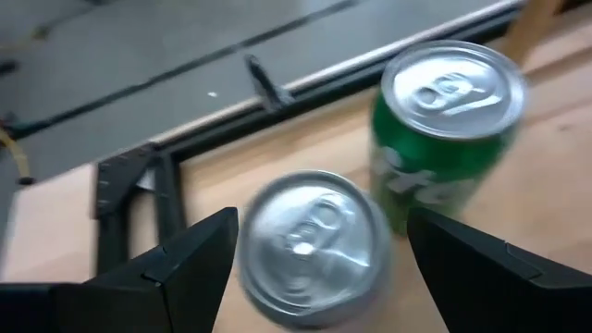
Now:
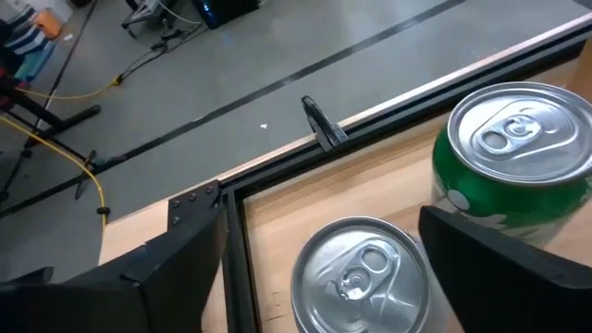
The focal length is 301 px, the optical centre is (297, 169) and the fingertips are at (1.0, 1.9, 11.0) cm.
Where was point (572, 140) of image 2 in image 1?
[494, 97]
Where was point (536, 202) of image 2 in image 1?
[461, 157]
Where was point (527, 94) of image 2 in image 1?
[459, 54]
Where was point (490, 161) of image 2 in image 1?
[423, 117]
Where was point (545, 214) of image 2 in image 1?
[467, 169]
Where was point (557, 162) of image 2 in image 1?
[481, 118]
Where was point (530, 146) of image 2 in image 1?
[459, 102]
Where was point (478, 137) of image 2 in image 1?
[413, 93]
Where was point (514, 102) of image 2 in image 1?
[448, 61]
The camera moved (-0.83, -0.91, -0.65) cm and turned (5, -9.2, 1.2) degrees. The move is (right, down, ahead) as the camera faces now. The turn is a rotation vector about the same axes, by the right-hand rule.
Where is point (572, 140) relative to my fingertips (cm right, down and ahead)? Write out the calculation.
Match in image 1: (494, 97)
Lens distortion: small
Corrected for the turn = (494, 97) rotated by (-5, 9.2, -1.2) degrees = (565, 112)
Disparity in y = 112 - 140 = -28 px
Pixels from centre = 112 - 169 = -57 px
Depth = (focal length * move down - pixels from centre * move ahead) / disparity = (301 * (-0.91) - (-57) * (-0.65)) / (-28) = (-273.91 - 37.05) / (-28) = -310.96 / (-28) = 11.1 cm
Right of the camera ≈ 10.3 cm
Down from the camera ≈ -1.1 cm
Offset = (right, down, depth) - fingertips = (10.3, -1.1, 11.1) - (1.0, 1.9, 11.0) = (9.3, -3.0, 0.1) cm
Between the fingers? no
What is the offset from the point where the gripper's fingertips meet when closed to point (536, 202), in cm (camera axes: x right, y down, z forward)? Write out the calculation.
Match in image 1: (461, 157)
Lens distortion: small
Corrected for the turn = (461, 157) rotated by (-5, 9.2, -1.2) degrees = (530, 179)
Disparity in y = 179 - 202 = -23 px
Pixels from centre = 179 - 169 = 10 px
Depth = (focal length * move down - pixels from centre * move ahead) / disparity = (301 * (-0.91) - 10 * (-0.65)) / (-23) = (-273.91 - (-6.5)) / (-23) = -267.41 / (-23) = 11.6 cm
Right of the camera = (x - centre x) * depth / focal length = (536 - 297) * 11.6 / 301 = 9.2 cm
Down from the camera = (y - centre y) * depth / focal length = (202 - 169) * 11.6 / 301 = 1.3 cm
Offset = (right, down, depth) - fingertips = (9.2, 1.3, 11.6) - (1.0, 1.9, 11.0) = (8.2, -0.6, 0.6) cm
Between the fingers? no
